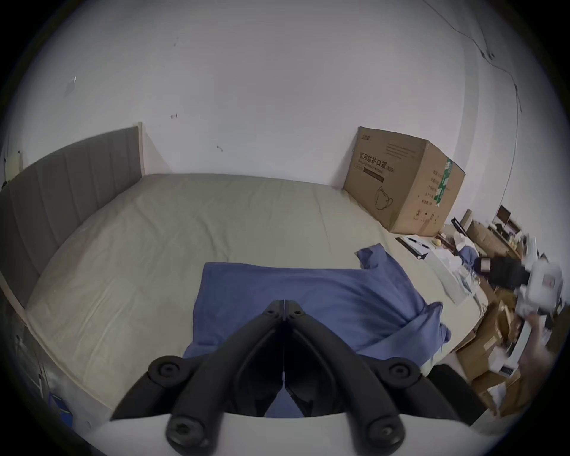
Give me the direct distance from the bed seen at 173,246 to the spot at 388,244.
Around 802 millimeters.

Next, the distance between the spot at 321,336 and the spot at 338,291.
Around 370 millimeters.

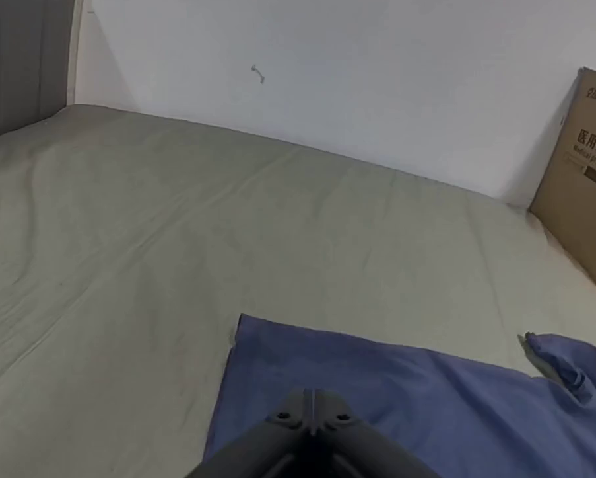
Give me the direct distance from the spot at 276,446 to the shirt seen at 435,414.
Around 304 millimeters.

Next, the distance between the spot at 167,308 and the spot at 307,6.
Around 858 millimeters.

